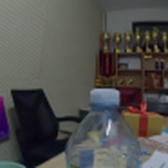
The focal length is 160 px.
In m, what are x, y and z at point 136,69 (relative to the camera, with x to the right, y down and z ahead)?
(1.058, -0.320, 3.113)

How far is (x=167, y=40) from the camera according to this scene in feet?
9.630

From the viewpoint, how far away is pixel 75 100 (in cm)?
273.8

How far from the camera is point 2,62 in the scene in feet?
4.885

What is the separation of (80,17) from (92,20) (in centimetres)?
52.0

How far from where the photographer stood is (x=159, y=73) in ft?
9.653

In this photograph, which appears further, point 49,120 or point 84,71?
point 84,71

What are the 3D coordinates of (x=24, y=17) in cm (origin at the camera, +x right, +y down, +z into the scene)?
(-72.7, -82.8, 168.3)

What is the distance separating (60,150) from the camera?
4.227ft

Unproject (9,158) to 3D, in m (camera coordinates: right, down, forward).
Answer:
(-0.846, 0.767, 1.463)

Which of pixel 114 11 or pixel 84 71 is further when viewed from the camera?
pixel 114 11

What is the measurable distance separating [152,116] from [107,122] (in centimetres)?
71.3

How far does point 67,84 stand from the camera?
2.540 m

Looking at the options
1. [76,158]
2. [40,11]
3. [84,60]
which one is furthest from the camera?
[84,60]

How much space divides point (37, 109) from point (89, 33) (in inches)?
82.99

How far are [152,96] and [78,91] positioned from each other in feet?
4.906

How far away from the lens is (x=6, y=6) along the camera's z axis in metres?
1.422

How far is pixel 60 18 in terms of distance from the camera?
2.296 meters

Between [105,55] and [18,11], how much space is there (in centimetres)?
218.8

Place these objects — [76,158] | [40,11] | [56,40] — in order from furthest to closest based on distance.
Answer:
[56,40]
[40,11]
[76,158]

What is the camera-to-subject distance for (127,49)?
127.81 inches

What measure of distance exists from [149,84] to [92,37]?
151.5 cm

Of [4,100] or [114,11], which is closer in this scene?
[4,100]
